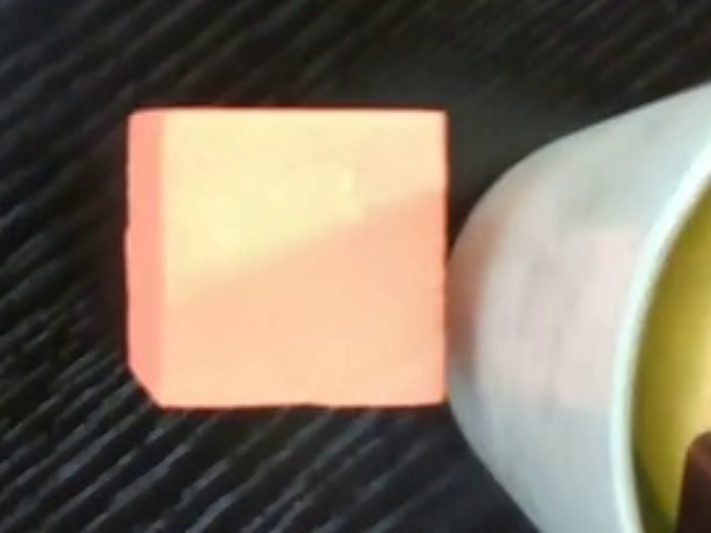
- How far off is the surface at (x=163, y=390) from whoever took this picture (cm)?
- 19.3 centimeters
- How far off is the surface at (x=385, y=126) from whoever took this picture (cm)?
- 20.1 centimeters
- How far off is the surface at (x=416, y=385) from whoever took this picture (cm)?
- 19.9 centimeters
